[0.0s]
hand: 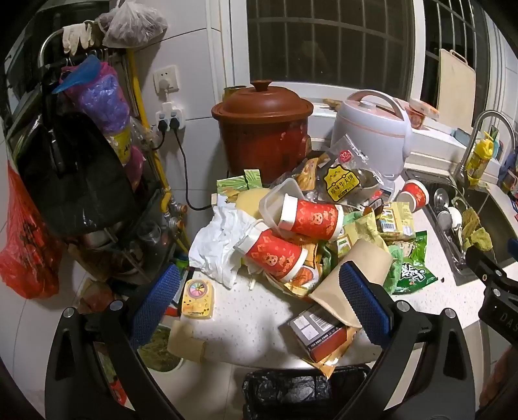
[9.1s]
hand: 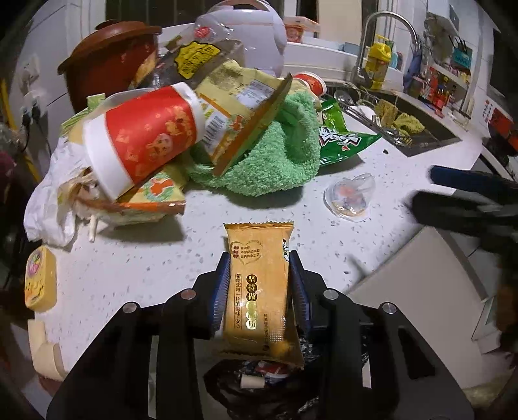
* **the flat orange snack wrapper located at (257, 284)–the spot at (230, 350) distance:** 1.6 inches.
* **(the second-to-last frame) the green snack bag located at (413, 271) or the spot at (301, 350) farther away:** The green snack bag located at (413, 271).
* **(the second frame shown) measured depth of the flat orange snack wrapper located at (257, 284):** 4.0 inches.
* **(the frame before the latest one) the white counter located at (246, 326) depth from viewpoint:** 9.6 inches.
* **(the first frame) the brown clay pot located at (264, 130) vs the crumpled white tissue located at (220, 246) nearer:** The crumpled white tissue.
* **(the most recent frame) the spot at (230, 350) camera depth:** 3.3 inches.
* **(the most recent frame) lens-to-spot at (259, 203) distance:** 6.6 inches.
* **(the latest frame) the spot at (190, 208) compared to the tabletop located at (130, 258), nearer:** The tabletop located at (130, 258).
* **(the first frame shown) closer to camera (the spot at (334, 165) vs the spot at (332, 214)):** The spot at (332, 214).
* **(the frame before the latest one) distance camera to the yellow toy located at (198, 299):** 10.2 inches.
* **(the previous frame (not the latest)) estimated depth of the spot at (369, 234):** 9.3 inches.
